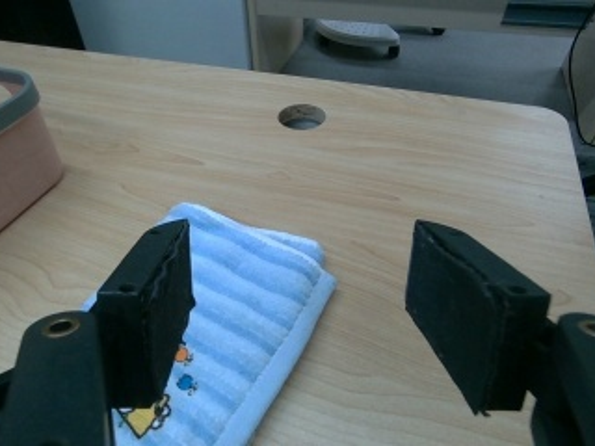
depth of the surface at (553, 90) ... 1596 mm
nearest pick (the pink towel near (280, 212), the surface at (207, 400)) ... No pink towel visible
